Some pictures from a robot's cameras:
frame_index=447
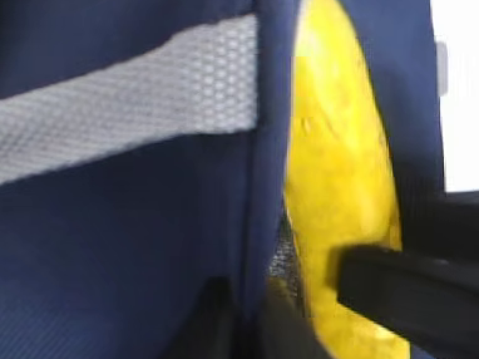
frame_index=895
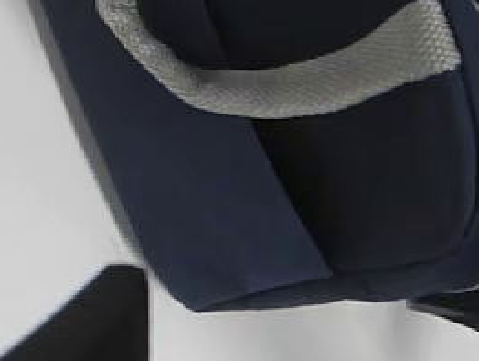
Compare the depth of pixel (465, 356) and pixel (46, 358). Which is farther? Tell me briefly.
It's pixel (465, 356).
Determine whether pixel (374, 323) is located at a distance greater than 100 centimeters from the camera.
no
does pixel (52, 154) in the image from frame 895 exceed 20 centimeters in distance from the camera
yes
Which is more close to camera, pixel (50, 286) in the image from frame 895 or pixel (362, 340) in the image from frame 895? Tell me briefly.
I'd say pixel (50, 286) in the image from frame 895.
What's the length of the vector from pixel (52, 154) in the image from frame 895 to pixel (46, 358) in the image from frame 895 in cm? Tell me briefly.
Estimated: 28.1 centimeters.
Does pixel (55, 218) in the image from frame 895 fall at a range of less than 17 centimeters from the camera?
no
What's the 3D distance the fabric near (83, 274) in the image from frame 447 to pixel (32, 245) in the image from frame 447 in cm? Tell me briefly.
They're about 1.2 centimeters apart.
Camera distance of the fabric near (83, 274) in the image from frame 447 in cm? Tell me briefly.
It's roughly 12.7 centimeters from the lens.
